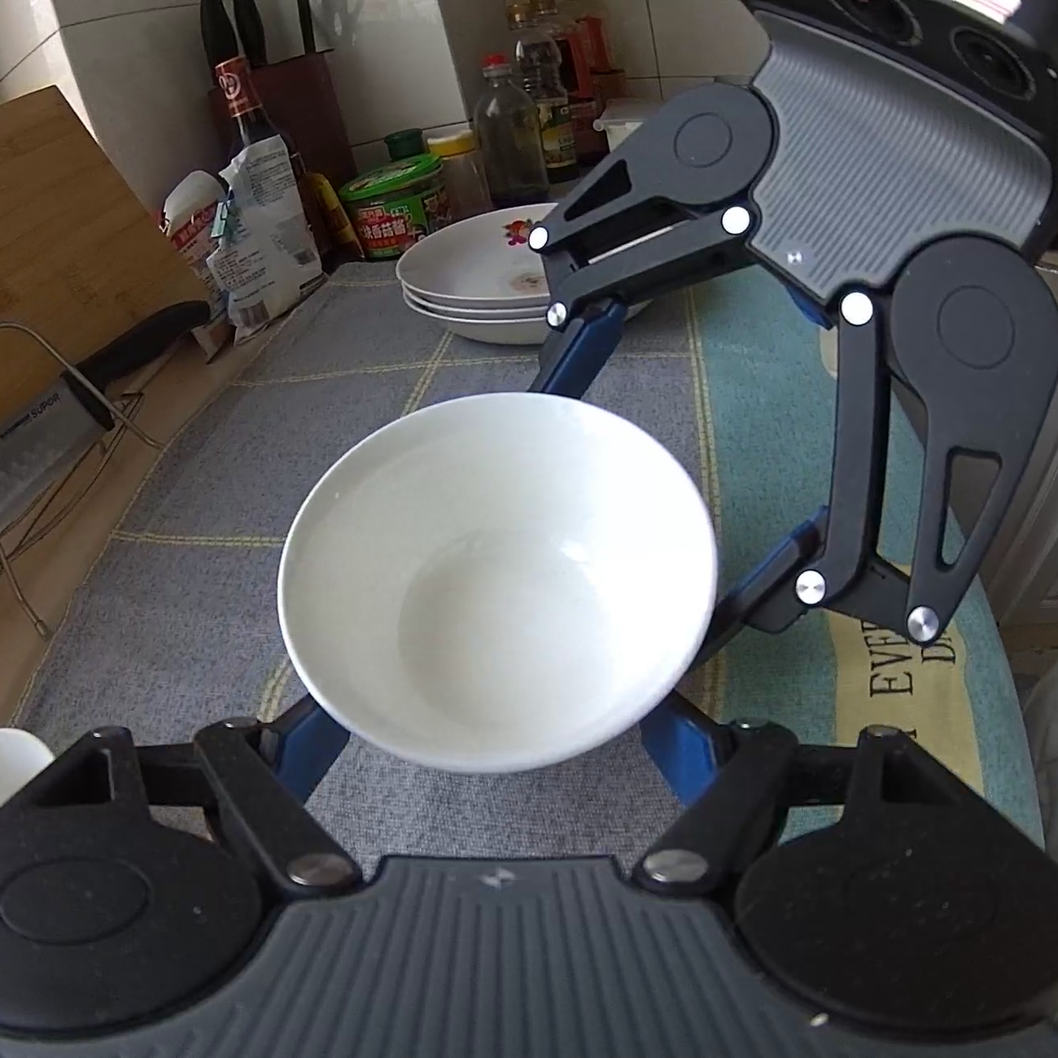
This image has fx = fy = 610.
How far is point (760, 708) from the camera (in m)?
0.18
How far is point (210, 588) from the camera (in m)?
0.26
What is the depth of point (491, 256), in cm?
42.2
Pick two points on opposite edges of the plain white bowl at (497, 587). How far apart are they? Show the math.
Physical size: about 10.4 cm
Edges: (284, 644), (709, 523)
Apparent size = sqrt((709 - 284)^2 + (644 - 523)^2) = 442 px
